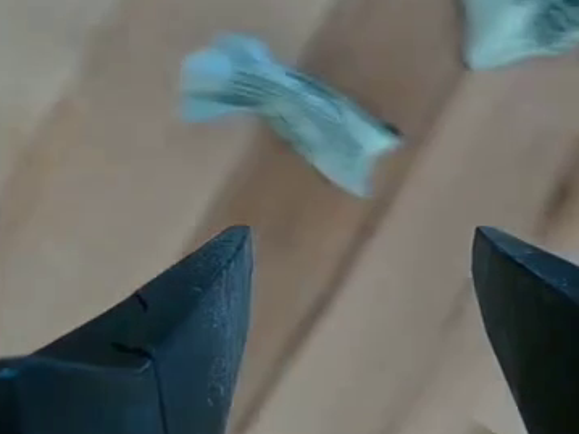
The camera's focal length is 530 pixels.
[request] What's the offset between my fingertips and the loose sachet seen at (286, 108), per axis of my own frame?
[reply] 1.9cm to the left, 2.0cm up and 3.4cm forward
